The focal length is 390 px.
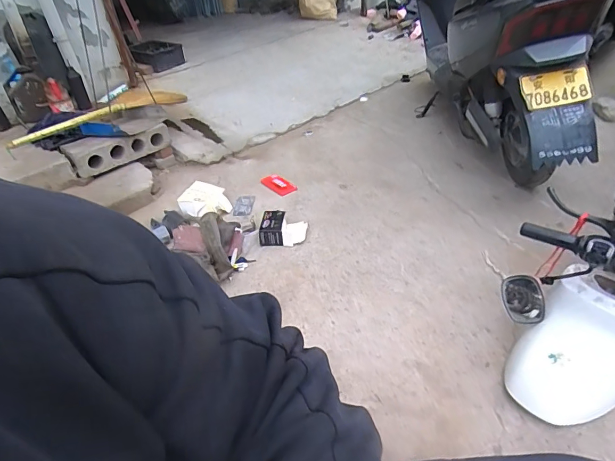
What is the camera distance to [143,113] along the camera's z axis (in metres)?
2.04

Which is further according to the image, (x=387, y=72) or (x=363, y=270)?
(x=387, y=72)

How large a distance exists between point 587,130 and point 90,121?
2.06 meters

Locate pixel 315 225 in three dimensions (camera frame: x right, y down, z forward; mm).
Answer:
(26, -18, 1461)

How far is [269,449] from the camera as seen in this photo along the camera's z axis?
0.823 ft

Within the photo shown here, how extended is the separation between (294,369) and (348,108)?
217.3 centimetres

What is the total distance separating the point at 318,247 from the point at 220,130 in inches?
43.07

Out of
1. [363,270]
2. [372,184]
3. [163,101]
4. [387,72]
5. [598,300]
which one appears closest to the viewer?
[598,300]

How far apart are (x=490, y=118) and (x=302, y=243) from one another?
2.920 feet

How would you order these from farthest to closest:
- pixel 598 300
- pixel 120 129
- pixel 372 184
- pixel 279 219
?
pixel 120 129 > pixel 372 184 > pixel 279 219 > pixel 598 300

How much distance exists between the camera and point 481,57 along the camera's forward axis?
1.48m

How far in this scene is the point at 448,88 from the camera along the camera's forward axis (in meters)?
1.86

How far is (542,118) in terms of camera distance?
4.267 ft

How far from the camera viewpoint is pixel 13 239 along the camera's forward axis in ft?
0.46

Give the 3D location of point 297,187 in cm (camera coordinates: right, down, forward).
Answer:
(-4.5, -18.4, 169.6)

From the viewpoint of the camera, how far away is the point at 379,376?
992 millimetres

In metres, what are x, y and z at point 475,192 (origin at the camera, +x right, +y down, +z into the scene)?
(0.665, -0.152, 1.624)

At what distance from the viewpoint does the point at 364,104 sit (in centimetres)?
232.7

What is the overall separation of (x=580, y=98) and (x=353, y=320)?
100.1 cm

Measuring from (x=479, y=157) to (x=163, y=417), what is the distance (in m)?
1.76

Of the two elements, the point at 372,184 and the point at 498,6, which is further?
the point at 372,184

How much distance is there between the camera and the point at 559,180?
5.635 feet

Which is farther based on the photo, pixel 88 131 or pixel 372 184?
pixel 88 131
